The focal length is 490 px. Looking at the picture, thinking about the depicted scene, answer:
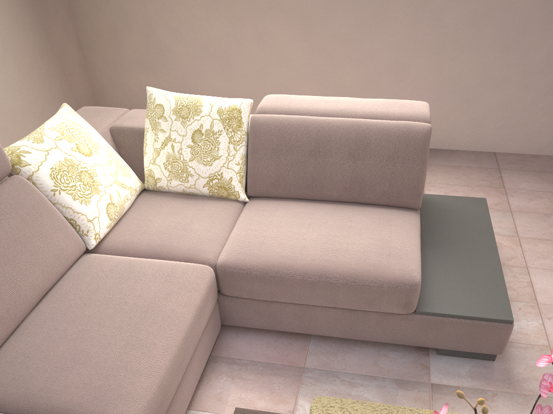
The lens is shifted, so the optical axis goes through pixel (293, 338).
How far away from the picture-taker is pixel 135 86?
3.65 meters

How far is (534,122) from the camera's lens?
333cm

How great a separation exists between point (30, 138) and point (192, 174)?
64cm

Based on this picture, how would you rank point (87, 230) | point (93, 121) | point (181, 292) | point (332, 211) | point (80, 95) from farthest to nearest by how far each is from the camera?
point (80, 95), point (93, 121), point (332, 211), point (87, 230), point (181, 292)

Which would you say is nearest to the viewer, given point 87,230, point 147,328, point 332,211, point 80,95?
point 147,328

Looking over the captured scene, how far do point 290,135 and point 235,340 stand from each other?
3.02 ft

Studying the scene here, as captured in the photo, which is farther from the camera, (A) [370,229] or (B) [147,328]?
(A) [370,229]

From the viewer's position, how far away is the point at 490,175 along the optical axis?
324 centimetres

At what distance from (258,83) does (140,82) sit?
2.96ft

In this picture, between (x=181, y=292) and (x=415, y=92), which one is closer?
(x=181, y=292)

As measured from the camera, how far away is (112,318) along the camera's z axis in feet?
5.30

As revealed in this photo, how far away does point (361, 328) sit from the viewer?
1974mm

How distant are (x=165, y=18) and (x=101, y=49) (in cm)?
56

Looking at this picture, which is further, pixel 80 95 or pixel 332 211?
pixel 80 95

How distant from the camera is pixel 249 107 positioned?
2.15 metres

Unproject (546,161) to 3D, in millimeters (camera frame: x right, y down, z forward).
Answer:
(1747, -1214, 3378)

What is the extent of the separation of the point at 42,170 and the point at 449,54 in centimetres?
265

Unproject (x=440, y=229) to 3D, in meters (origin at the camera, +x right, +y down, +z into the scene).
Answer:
(0.70, -0.51, 2.31)

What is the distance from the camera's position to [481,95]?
10.7ft

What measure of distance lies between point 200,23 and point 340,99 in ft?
5.47

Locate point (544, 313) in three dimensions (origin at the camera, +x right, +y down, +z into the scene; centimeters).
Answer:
(114, -11, 222)

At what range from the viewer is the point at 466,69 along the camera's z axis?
319 cm

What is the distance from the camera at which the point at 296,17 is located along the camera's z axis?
3.16 m
